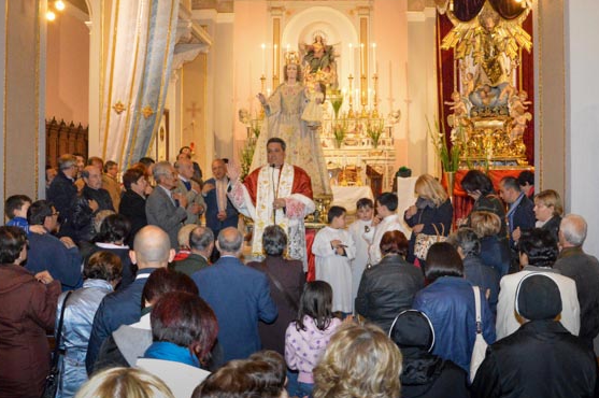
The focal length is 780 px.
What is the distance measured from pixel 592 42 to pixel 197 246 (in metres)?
3.92

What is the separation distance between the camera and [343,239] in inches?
301

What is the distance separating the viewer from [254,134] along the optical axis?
19394mm

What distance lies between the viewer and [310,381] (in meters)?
4.50

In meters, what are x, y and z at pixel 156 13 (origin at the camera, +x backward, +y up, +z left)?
(-10.47, 2.49, 1.92)

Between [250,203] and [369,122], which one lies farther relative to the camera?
[369,122]

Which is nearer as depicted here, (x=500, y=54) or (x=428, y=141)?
(x=500, y=54)

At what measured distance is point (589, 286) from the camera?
502 centimetres

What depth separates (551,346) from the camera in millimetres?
3332

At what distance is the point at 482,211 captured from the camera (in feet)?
18.7

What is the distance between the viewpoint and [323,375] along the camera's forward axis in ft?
8.72

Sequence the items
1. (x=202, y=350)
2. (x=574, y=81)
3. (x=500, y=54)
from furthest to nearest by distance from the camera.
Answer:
1. (x=500, y=54)
2. (x=574, y=81)
3. (x=202, y=350)

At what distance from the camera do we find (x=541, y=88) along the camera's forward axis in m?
7.40

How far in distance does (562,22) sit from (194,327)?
523cm

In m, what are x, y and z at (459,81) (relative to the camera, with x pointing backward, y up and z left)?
(-16.29, 2.47, -3.36)

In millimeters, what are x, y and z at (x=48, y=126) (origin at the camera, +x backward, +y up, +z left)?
(-16433, 1521, 5238)

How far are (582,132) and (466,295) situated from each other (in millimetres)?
2949

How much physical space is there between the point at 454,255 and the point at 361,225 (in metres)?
3.76

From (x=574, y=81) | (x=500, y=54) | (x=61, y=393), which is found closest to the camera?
(x=61, y=393)

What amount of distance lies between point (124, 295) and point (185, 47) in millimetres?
11616

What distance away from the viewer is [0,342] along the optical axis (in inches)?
170

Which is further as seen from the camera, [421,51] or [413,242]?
[421,51]

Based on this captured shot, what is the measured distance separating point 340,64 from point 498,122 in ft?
29.3
